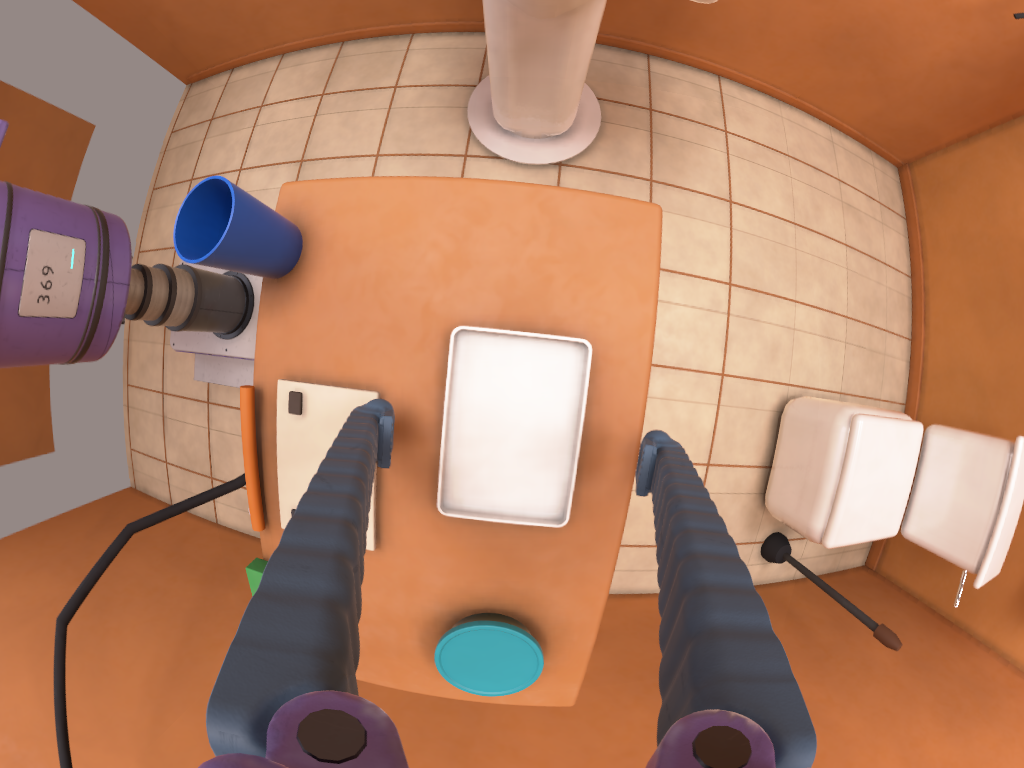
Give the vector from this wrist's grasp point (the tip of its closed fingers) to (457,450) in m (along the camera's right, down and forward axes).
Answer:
(-0.053, 0.012, 0.047)

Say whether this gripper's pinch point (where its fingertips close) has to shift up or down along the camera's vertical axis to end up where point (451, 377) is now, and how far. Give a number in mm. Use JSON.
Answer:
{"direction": "up", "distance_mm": 53}

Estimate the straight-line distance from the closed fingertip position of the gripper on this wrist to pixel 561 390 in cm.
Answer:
7.2

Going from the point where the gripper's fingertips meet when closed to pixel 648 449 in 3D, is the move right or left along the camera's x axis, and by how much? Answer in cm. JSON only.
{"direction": "right", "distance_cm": 9.1}

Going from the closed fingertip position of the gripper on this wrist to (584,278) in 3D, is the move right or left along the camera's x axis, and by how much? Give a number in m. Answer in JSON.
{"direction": "right", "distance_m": 0.061}

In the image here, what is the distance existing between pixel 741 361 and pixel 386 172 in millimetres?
1316

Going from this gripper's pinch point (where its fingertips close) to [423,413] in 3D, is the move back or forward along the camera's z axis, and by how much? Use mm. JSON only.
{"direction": "forward", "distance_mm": 48}

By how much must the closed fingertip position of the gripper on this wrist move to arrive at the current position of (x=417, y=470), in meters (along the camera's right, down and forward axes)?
(-0.092, 0.033, 0.052)

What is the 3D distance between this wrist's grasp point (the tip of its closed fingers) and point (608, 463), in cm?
10.3

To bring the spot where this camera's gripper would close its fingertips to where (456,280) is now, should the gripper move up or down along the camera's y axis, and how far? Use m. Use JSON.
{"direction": "up", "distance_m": 0.140}

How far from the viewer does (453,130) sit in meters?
1.08

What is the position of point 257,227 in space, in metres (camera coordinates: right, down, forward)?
(-0.205, -0.126, 0.251)

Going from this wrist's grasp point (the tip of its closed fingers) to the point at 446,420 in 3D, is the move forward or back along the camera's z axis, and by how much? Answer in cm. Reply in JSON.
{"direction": "forward", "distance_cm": 3.2}

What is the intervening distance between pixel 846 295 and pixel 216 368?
2297 millimetres

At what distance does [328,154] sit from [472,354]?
1.23 m

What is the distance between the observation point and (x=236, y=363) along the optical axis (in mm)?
1015

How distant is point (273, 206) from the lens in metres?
1.10

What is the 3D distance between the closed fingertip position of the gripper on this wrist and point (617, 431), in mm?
105

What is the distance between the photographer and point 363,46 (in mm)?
1044

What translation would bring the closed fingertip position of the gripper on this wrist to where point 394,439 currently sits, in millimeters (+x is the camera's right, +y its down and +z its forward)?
(-113, 4, 50)
